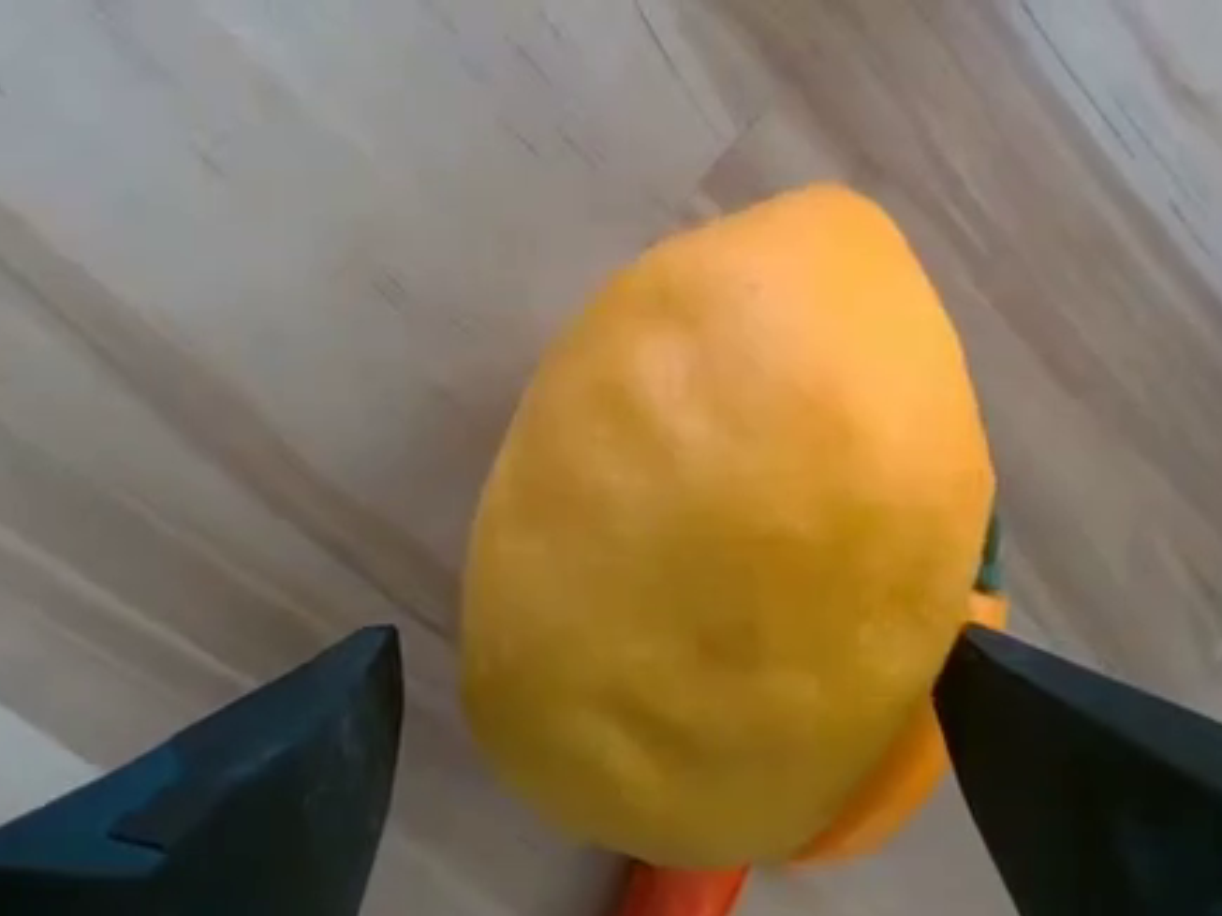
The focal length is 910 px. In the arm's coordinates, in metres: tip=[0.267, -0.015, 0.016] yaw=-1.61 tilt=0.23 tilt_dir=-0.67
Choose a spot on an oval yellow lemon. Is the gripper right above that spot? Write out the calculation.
Oval yellow lemon: pixel (723, 535)
Where the gripper would land: (690, 663)
Error right in the picture ≈ -0.002 m
Error up in the picture ≈ 0.020 m
Picture right, in the arm's axes = (cos(yaw), sin(yaw)) = (cos(-1.61), sin(-1.61)) = (-0.039, -0.999)
Picture up, in the arm's axes = (-sin(yaw), cos(yaw)) = (0.999, -0.039)
Move = error right · picture right + error up · picture up = -0.002 · (-0.039, -0.999) + 0.020 · (0.999, -0.039) = (0.020, 0.001) m
Target = tip + move = (0.267, -0.015) + (0.020, 0.001) = (0.287, -0.014) m
Length of the move = √(0.020² + 0.001²) = 0.02002 m
Lined up (within 0.02 m)? 0.02002 ≥ 0.02, so no
